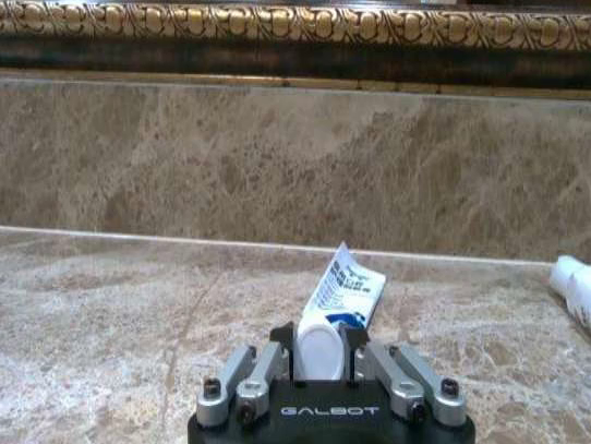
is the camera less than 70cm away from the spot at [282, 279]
Yes.
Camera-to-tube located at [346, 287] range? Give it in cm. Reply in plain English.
The estimated depth of the tube located at [346, 287] from the camera is 29.7cm.
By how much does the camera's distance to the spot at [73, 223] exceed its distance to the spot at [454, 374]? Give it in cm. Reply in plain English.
Subtracting the depth of the spot at [454, 374] from that of the spot at [73, 223] gives 16.9cm.
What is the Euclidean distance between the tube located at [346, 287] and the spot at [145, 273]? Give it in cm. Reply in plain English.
The 3D distance between the tube located at [346, 287] and the spot at [145, 273] comes to 18.0cm.
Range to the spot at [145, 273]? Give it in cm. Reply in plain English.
The spot at [145, 273] appears at a camera distance of 32.3cm.
